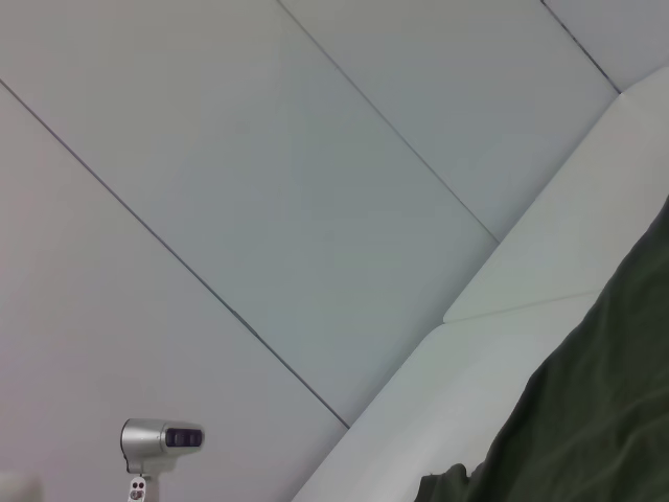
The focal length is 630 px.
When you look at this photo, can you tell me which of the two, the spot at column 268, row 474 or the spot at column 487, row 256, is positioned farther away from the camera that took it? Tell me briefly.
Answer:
The spot at column 487, row 256.
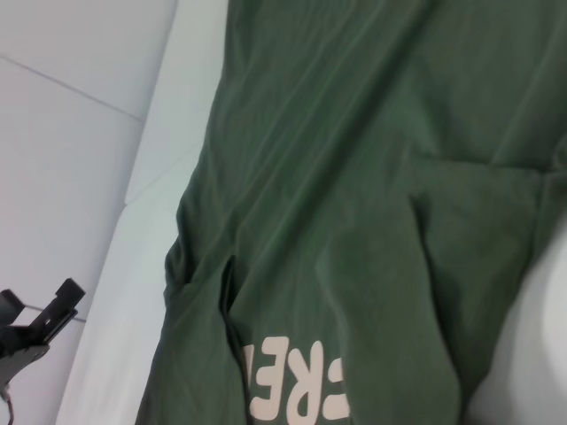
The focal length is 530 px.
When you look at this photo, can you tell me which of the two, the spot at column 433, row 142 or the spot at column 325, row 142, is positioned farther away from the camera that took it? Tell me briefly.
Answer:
The spot at column 325, row 142.
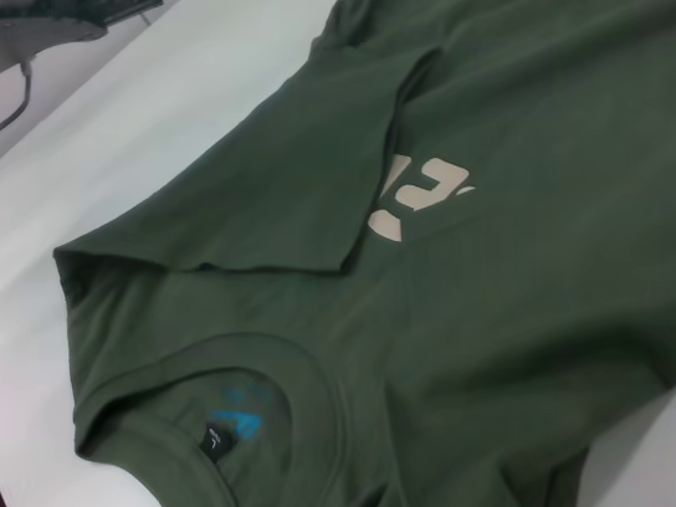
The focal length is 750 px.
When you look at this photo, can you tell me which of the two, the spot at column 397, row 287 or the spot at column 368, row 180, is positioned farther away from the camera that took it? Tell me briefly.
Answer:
The spot at column 368, row 180.
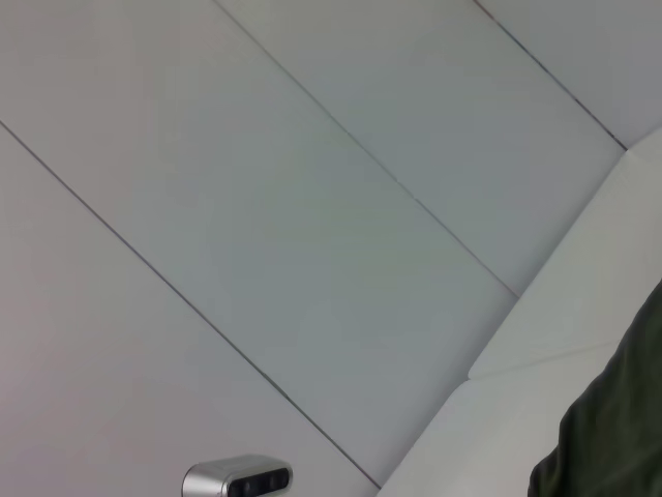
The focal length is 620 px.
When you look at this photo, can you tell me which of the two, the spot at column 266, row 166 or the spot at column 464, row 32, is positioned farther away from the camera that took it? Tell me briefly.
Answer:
The spot at column 464, row 32.
